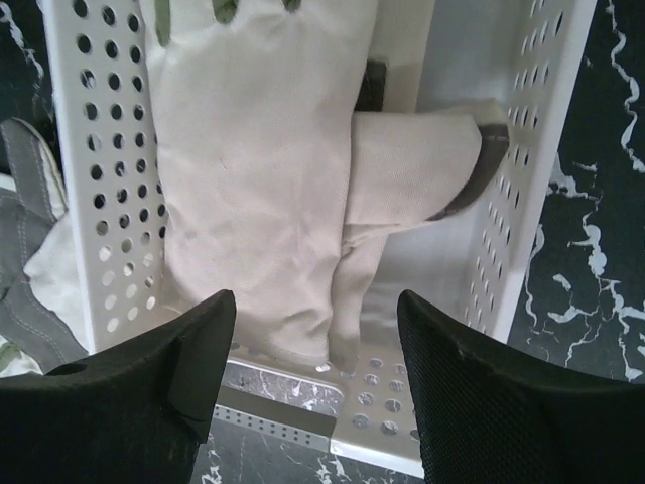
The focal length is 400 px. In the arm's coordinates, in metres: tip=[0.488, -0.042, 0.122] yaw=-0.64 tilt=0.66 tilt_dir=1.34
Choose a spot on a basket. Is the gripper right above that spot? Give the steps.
Basket: pixel (514, 52)
Spot straight below the gripper: (351, 257)
Offset right in the image ≈ 0.070 m
Offset up in the image ≈ 0.100 m
Image right, in the arm's axes = (cos(yaw), sin(yaw)) = (cos(-0.64), sin(-0.64)) = (0.802, -0.597)
Image up, in the arm's axes = (-sin(yaw), cos(yaw)) = (0.597, 0.802)
Move = offset right × image right + offset up × image up = 0.070 × (0.802, -0.597) + 0.100 × (0.597, 0.802) = (0.116, 0.038) m
Target = tip + move = (0.488, -0.042) + (0.116, 0.038) = (0.604, -0.004) m
Distance to move = √(0.116² + 0.038²) = 0.122 m
Lined up (within 0.02 m)? 0.122 ≥ 0.02, so no
